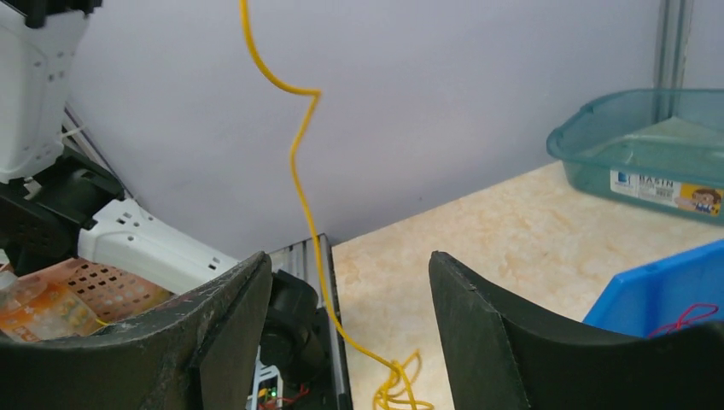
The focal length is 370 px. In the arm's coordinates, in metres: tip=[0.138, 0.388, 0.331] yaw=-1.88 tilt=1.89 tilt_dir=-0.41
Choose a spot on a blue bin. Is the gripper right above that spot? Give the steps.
Blue bin: pixel (650, 294)
Where the gripper would land: below the picture
Error right in the picture ≈ 0.217 m
Error up in the picture ≈ 0.135 m
Picture right, in the arm's axes = (cos(yaw), sin(yaw)) = (cos(-1.88), sin(-1.88)) = (-0.304, -0.953)
Picture up, in the arm's axes = (-sin(yaw), cos(yaw)) = (0.953, -0.304)
Move = error right · picture right + error up · picture up = 0.217 · (-0.304, -0.953) + 0.135 · (0.953, -0.304) = (0.063, -0.248) m
Goal = tip + move = (0.138, 0.388) + (0.063, -0.248) = (0.201, 0.140) m
Distance to move = √(0.063² + (-0.248)²) = 0.256 m
Lined up (within 0.02 m)? 0.256 ≥ 0.02, so no
